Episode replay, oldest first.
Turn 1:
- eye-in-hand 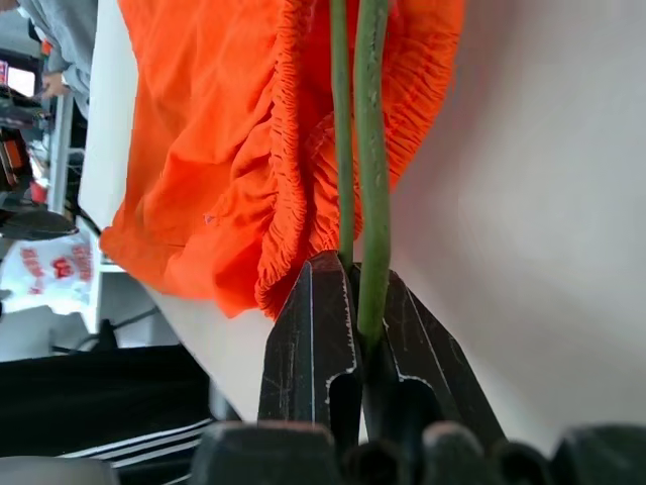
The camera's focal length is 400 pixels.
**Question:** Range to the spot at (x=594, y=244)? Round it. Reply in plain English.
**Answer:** Maybe 9 cm.

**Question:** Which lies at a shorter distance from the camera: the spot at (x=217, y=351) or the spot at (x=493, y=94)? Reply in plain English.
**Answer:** The nearer one is the spot at (x=493, y=94).

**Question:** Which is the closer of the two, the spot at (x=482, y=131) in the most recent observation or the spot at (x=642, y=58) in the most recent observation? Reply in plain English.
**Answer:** The spot at (x=642, y=58) in the most recent observation, by the look of it.

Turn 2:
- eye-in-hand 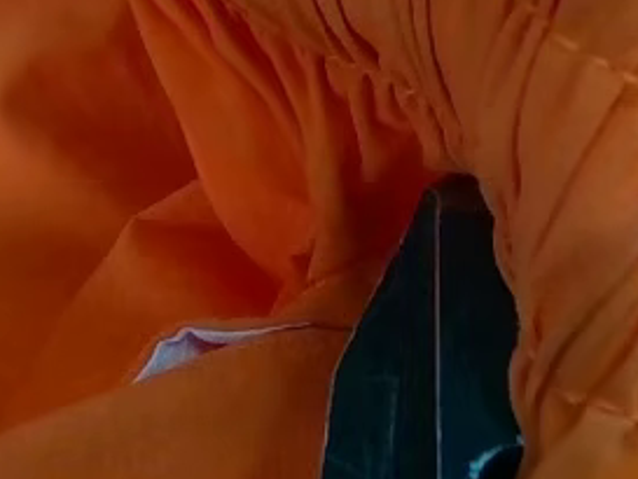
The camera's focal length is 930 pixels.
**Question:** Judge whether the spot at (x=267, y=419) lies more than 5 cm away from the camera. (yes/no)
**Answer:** yes

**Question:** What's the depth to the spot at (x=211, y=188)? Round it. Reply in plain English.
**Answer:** Around 12 cm.

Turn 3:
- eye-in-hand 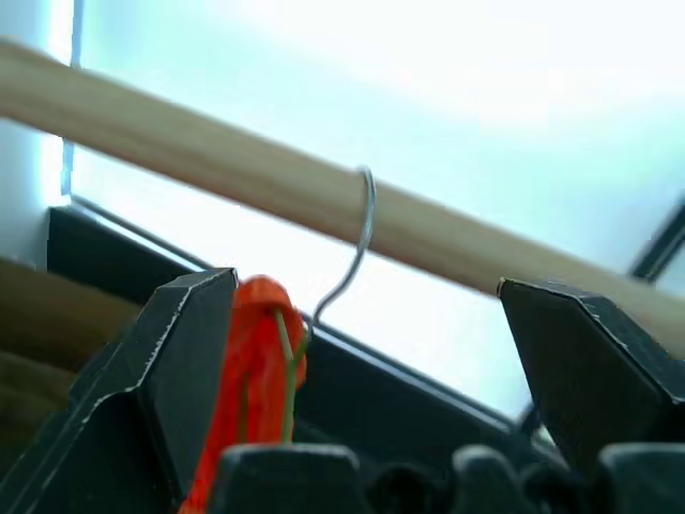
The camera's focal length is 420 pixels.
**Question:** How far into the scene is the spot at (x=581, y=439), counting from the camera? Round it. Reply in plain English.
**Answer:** Depth: 7 cm.

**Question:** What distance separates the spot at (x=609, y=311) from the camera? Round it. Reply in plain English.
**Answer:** 7 cm from the camera.

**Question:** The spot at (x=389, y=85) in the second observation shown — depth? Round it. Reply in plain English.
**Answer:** That's 8 cm.

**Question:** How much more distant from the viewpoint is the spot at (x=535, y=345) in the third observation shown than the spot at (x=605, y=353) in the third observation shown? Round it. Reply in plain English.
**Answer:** It's 2 cm deeper.

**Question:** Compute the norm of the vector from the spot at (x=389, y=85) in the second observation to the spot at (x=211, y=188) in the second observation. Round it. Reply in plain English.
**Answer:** ~4 cm

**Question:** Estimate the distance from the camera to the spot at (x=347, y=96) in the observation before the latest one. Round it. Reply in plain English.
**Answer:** I'd estimate 9 cm.

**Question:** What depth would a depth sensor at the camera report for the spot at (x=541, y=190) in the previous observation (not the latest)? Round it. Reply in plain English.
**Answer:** The depth is 6 cm.

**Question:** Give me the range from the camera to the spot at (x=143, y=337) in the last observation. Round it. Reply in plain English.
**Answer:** It's about 7 cm away.

